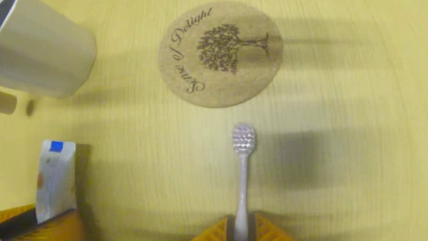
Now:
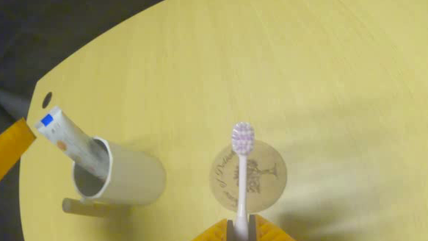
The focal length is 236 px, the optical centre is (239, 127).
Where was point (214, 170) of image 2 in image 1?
[169, 37]
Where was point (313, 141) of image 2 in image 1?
[328, 19]
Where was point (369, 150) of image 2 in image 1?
[401, 52]
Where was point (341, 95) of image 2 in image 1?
out of view
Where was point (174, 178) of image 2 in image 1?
[109, 50]
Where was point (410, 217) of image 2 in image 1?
out of view
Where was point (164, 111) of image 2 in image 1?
out of view
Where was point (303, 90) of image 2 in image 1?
out of view
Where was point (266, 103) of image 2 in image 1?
out of view
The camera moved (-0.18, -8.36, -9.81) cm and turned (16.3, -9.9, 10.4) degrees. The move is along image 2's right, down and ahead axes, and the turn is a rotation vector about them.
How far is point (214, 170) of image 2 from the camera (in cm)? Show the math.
Match in image 1: (169, 37)
Lens distortion: too large to triangulate
Depth by eye ≈ 29.3 cm
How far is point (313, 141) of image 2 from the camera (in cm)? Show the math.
Match in image 1: (328, 19)
Lens distortion: too large to triangulate
Depth by eye ≈ 27.1 cm
